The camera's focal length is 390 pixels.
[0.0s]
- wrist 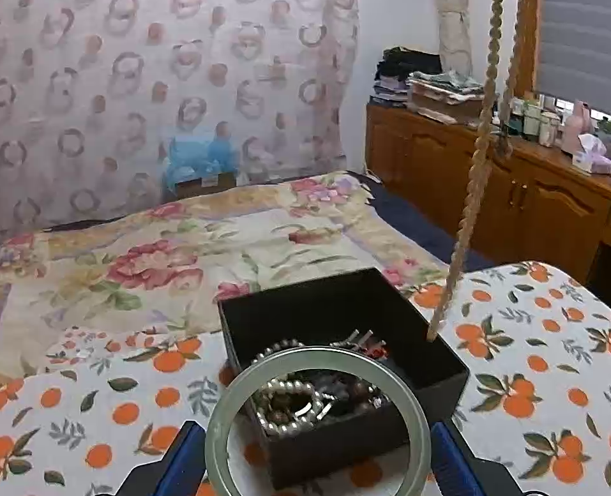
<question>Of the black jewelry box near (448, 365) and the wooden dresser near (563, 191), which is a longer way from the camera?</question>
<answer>the wooden dresser</answer>
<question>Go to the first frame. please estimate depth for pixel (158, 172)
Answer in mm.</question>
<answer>~1933mm</answer>
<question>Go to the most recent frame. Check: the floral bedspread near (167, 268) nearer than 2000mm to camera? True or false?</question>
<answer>true</answer>
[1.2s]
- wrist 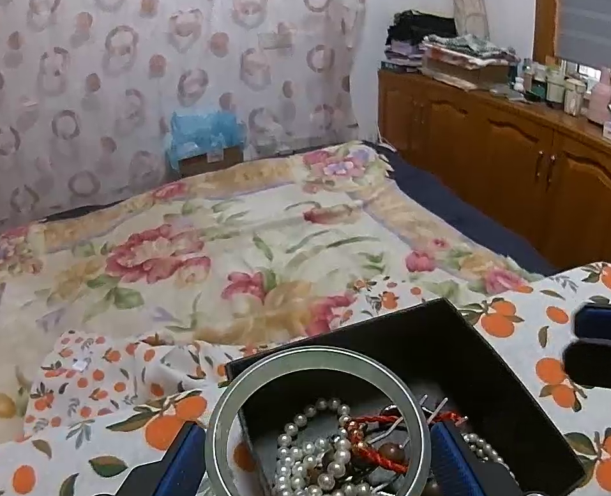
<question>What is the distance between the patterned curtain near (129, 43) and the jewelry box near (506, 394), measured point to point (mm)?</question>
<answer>~1922mm</answer>
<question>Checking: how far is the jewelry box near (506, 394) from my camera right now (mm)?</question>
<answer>~167mm</answer>
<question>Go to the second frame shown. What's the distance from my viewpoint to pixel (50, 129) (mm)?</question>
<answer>~1511mm</answer>
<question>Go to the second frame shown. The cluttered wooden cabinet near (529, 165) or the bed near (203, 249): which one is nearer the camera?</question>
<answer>the bed</answer>
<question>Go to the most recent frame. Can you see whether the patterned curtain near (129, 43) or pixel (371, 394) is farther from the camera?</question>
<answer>the patterned curtain near (129, 43)</answer>
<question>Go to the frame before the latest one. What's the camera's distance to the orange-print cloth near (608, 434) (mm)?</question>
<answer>~213mm</answer>
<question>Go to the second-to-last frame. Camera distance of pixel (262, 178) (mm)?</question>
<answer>~2132mm</answer>
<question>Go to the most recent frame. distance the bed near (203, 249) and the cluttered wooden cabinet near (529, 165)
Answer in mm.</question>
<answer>~1183mm</answer>
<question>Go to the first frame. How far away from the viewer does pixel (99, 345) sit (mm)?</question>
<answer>~686mm</answer>
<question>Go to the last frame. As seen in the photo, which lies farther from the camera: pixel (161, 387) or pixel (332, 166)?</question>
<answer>pixel (332, 166)</answer>
